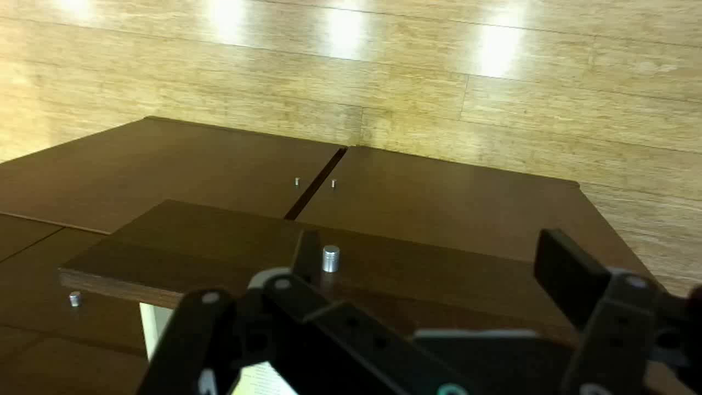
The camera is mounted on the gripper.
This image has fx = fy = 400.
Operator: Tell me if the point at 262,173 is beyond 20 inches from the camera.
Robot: Yep
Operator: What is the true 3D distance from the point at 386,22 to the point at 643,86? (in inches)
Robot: 29.0 inches
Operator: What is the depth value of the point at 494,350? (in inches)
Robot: 3.7 inches
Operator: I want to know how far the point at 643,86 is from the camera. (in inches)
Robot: 43.9 inches
